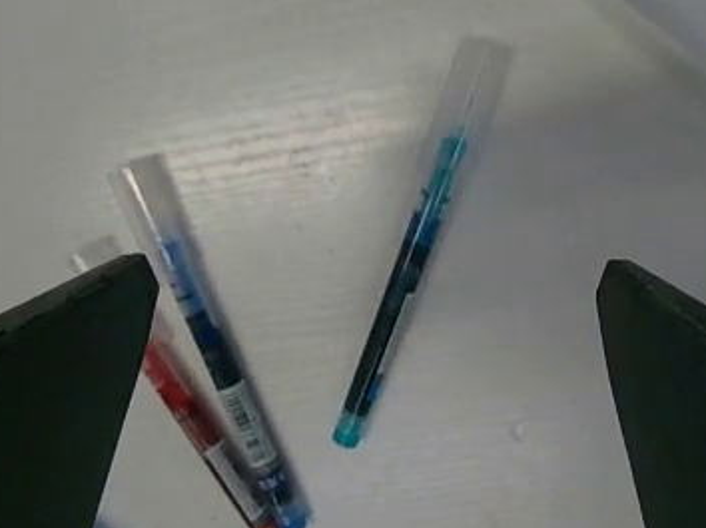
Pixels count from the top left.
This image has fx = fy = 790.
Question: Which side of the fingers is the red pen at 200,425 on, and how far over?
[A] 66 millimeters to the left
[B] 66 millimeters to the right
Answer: [A]

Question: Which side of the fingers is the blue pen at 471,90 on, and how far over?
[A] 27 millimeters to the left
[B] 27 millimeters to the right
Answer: [B]

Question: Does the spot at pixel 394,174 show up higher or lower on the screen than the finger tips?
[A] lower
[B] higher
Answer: [B]

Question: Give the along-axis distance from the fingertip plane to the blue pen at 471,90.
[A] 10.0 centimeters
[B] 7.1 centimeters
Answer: [A]

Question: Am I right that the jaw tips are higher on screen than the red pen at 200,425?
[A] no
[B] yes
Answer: [B]

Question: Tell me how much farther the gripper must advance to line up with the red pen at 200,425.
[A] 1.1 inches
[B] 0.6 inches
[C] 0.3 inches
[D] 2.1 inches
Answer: [A]

